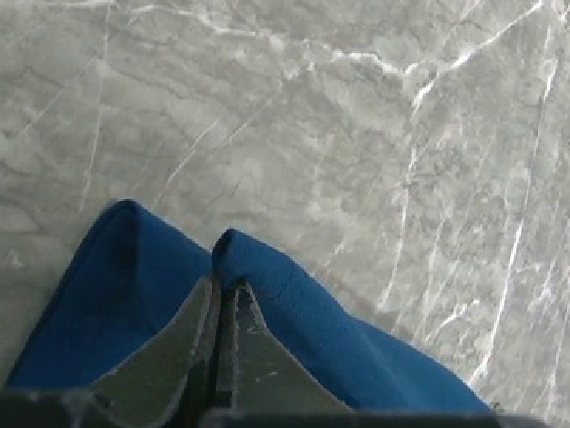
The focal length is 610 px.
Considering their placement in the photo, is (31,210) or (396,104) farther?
(396,104)

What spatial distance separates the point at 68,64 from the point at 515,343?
348 mm

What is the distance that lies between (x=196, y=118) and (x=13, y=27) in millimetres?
69

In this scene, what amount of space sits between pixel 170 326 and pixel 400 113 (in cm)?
21.9

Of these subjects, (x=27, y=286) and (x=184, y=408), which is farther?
(x=27, y=286)

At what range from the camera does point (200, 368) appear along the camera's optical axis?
3.55 inches

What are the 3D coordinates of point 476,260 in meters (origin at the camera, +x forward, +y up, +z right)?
(0.367, -0.028, 0.114)

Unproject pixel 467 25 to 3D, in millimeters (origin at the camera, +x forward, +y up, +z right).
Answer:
(333, 102, 98)

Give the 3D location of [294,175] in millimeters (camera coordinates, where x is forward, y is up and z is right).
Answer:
(255, 16, 4)

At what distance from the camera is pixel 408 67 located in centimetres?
30.1

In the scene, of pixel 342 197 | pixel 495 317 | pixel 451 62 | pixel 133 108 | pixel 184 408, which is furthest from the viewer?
pixel 495 317

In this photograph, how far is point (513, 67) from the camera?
37.2cm

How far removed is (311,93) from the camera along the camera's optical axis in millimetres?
257

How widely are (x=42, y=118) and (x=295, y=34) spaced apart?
112 millimetres

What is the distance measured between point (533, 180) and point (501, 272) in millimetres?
67

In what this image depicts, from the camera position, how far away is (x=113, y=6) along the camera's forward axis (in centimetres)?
19.1

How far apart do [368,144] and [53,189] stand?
15.3 centimetres

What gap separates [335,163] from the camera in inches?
10.71

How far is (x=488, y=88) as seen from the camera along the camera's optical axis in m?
0.355

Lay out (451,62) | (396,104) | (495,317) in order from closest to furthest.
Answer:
(396,104), (451,62), (495,317)

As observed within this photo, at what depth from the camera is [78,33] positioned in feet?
0.605

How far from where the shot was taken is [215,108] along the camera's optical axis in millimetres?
223

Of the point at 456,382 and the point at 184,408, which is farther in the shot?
the point at 456,382
